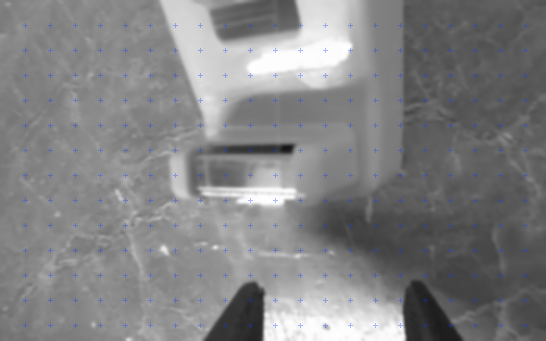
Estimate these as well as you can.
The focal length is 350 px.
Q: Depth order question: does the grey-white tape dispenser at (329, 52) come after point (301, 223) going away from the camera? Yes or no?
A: no
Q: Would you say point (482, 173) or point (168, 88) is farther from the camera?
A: Point (168, 88) is the farther one.
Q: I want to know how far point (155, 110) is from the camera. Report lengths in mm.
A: 155 millimeters from the camera.
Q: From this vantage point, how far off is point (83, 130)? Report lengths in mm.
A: Looks like 178 millimeters.
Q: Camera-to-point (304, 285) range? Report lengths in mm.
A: Looks like 130 millimeters.
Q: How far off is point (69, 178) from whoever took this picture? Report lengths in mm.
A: 187 millimeters, roughly.
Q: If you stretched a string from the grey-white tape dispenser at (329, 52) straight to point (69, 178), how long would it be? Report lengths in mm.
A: Estimated: 155 millimeters.
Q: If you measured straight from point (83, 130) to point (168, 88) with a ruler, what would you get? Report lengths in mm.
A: I get 53 millimeters.
